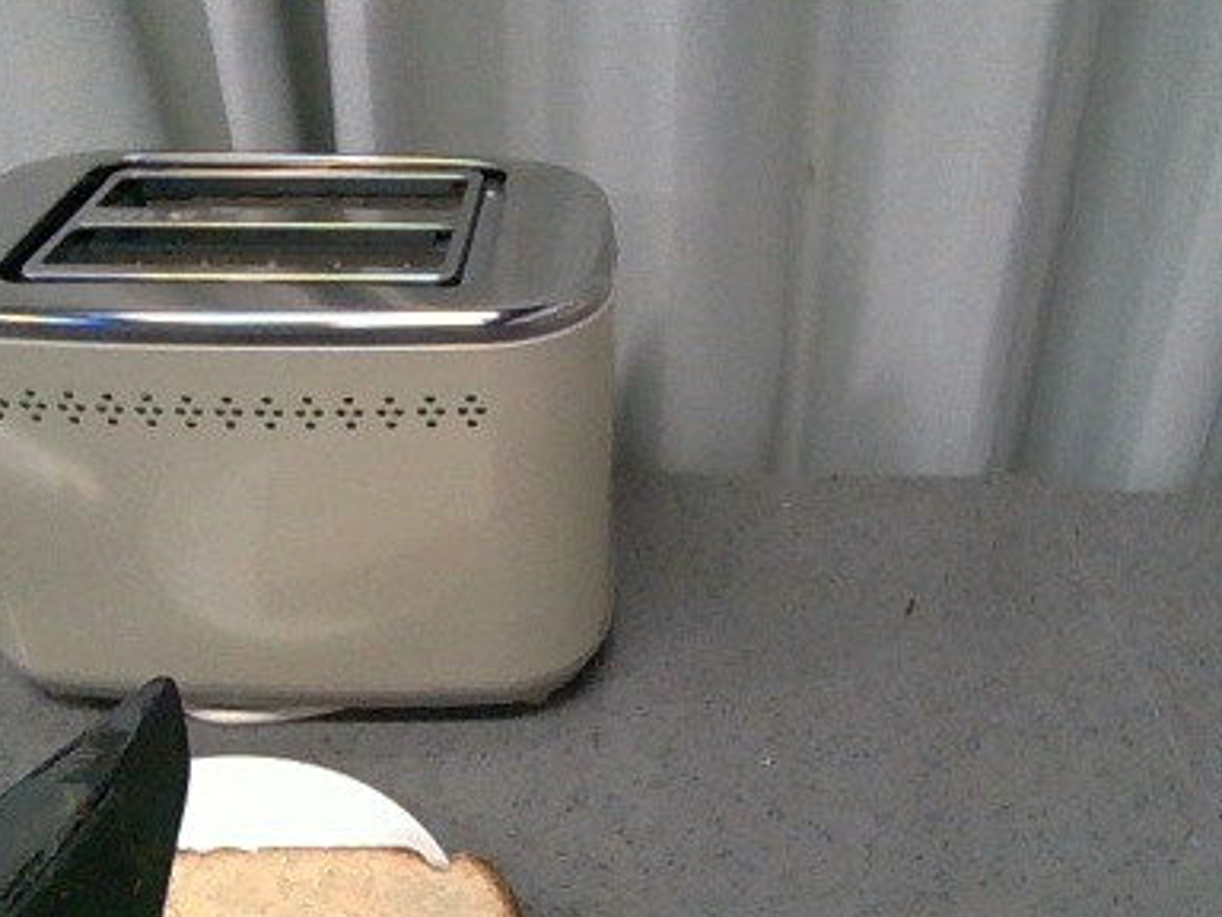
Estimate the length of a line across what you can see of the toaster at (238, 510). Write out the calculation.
True span ≈ 22.2 cm
Edges: (238, 154), (238, 708)
Span in the image = 708 - 154 = 554 px
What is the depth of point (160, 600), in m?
0.47
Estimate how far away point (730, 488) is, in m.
0.65
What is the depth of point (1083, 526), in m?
0.62
